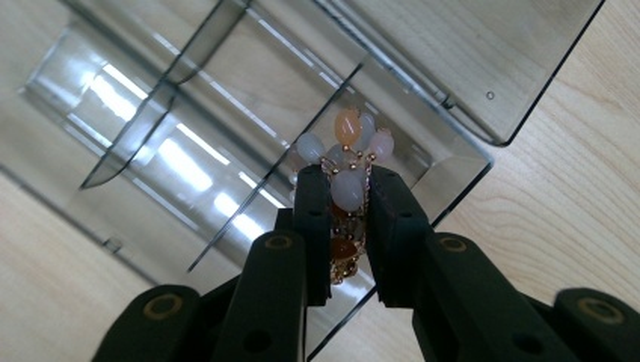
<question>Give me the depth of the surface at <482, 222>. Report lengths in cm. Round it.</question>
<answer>17 centimeters.</answer>
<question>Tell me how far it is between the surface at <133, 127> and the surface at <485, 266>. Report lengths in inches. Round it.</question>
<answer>6 inches.</answer>
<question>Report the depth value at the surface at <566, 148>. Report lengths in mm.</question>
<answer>167 millimeters.</answer>
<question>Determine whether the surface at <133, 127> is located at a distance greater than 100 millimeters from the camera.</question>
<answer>Yes.</answer>
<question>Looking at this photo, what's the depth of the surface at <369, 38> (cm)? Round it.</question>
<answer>16 centimeters.</answer>
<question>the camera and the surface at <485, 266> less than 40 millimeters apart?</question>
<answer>No.</answer>
